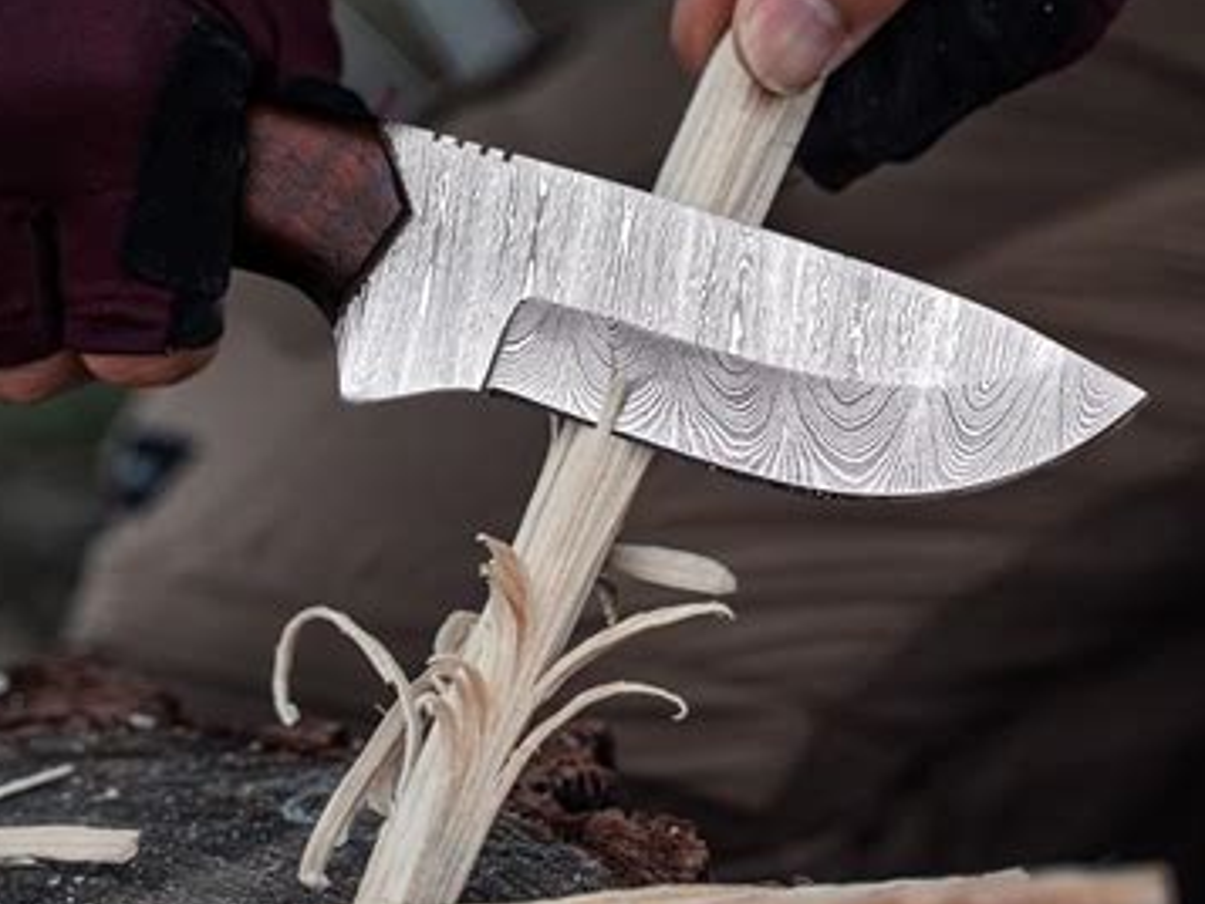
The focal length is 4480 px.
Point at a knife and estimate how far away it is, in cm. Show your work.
Pixel: (649, 315)
Edge pixels: (244, 200), (1115, 423)
Span in the image = √((1115 − 244)² + (423 − 200)²) = 899 px
True span ≈ 15.2 cm
Distance = focal length × true span ÷ span in the image = 4480 × 15.2 ÷ 899 = 75.7 cm
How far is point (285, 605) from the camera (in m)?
1.072
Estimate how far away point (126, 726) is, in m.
0.869
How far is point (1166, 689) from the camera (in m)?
1.074
